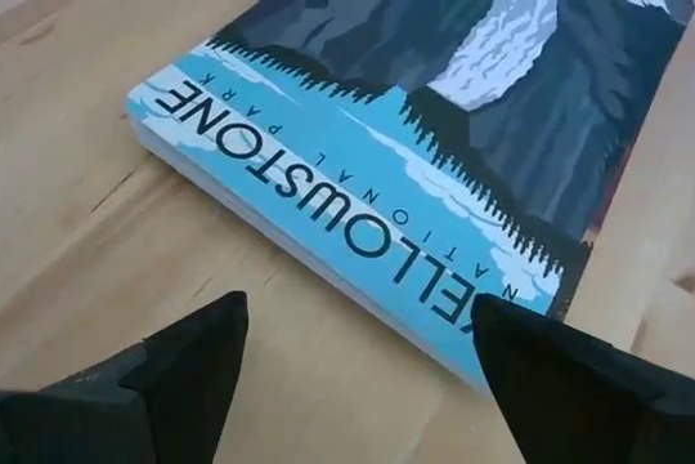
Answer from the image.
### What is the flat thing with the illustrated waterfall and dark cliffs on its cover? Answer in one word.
Book

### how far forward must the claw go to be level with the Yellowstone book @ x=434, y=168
0.054 metres

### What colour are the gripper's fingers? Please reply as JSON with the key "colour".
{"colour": "black"}

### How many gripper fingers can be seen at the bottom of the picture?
Two gripper fingers

